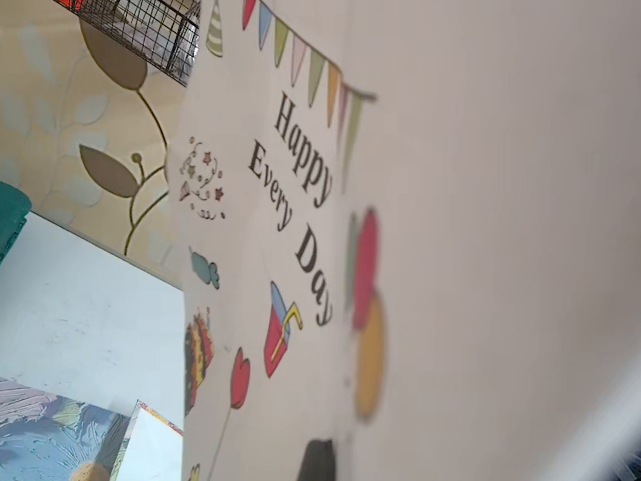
(1) Distance of the spot at pixel <85, 84> from the lens? Roughly is fine.
Solution: Approximately 27 in.
(2) Distance of the spot at pixel <151, 137> from the lens? Roughly is fine.
Solution: Approximately 28 in.
(3) Distance of the spot at pixel <20, 476> from the lens? Roughly is fine.
Solution: Approximately 16 in.
(4) Distance of the spot at pixel <262, 83> from the lens? Roughly is fine.
Solution: Approximately 6 in.
(5) Distance of the spot at pixel <377, 449> from the lens? Roughly is fine.
Solution: Approximately 3 in.
(6) Distance of the spot at pixel <143, 151> from the lens? Roughly is fine.
Solution: Approximately 28 in.
(7) At what distance from the camera does the spot at pixel <43, 440> appear? Roughly is fine.
Solution: It's 17 in away.
(8) What is the direct line distance between the spot at pixel <43, 440> and the spot at pixel <151, 137>? Roughly is fine.
Solution: About 18 in, straight-line.
